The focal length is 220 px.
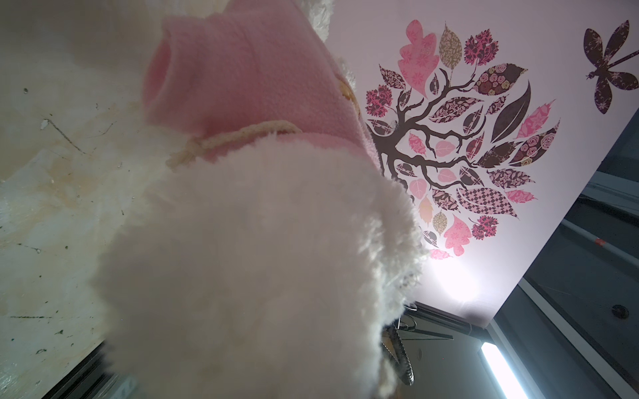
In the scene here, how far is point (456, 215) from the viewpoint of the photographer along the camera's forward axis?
74.8 cm

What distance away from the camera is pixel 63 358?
21.4 cm

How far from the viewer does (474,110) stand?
644 millimetres

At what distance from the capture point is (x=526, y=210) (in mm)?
716

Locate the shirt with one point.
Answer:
(249,69)

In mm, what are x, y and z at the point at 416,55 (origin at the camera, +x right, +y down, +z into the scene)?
(259, -350, 622)

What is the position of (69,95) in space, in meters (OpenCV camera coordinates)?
(-0.185, -0.064, 0.162)

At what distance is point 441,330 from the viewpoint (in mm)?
849

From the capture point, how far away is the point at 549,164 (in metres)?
0.665

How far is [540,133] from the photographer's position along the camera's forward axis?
0.643 metres

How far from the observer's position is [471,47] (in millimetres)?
600

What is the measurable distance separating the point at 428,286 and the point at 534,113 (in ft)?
2.037

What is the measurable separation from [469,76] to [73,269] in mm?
840

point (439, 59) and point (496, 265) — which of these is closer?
point (439, 59)

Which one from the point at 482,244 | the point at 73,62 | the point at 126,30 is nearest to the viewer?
the point at 73,62

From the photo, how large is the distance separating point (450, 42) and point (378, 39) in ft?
0.632

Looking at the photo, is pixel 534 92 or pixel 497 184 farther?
pixel 497 184

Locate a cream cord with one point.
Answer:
(242, 135)

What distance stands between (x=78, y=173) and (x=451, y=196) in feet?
2.719
